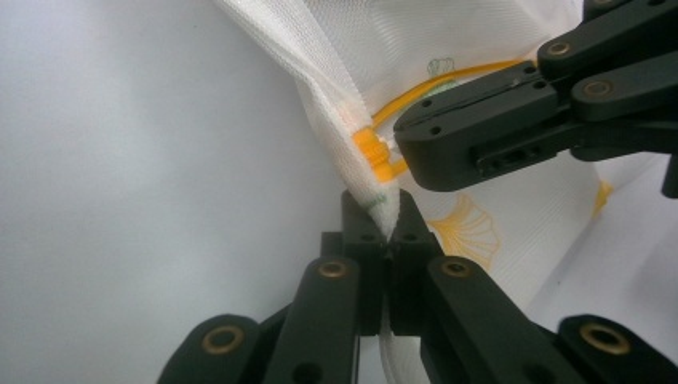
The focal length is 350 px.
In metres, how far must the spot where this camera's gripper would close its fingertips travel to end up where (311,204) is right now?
0.041

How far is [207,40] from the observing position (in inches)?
5.76

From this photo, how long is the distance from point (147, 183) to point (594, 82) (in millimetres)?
143

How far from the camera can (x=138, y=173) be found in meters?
0.127

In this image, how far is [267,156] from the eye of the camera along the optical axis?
14.6 centimetres

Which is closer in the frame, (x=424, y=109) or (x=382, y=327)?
(x=382, y=327)

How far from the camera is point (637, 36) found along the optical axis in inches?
3.58

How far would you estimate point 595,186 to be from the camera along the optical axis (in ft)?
0.701

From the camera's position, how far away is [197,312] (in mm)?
125

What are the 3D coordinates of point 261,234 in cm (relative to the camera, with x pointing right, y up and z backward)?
(-3.1, -1.7, -13.9)

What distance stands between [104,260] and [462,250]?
0.494ft

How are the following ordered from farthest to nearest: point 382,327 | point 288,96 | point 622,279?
point 622,279, point 288,96, point 382,327

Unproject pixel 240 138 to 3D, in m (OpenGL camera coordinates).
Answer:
(-0.041, 0.022, -0.143)

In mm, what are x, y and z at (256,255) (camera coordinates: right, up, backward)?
(-32, -25, -136)

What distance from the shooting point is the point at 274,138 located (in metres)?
0.148

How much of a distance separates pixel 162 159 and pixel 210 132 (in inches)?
0.82

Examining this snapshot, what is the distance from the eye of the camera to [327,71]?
0.093 metres

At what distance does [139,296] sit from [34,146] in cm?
6.3

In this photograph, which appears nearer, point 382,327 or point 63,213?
point 382,327

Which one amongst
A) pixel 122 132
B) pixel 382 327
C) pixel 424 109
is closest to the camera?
pixel 382 327

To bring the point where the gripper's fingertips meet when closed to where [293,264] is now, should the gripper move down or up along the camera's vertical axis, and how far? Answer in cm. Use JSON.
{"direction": "down", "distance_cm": 2.2}

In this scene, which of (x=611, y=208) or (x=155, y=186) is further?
(x=611, y=208)

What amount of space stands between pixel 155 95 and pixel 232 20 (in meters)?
0.048

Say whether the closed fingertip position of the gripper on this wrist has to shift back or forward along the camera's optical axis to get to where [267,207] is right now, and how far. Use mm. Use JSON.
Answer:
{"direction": "forward", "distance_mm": 28}

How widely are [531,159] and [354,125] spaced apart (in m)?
0.050

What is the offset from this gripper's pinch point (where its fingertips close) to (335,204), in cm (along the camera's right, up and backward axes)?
(-1.1, 0.2, -3.9)

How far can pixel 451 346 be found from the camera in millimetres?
63
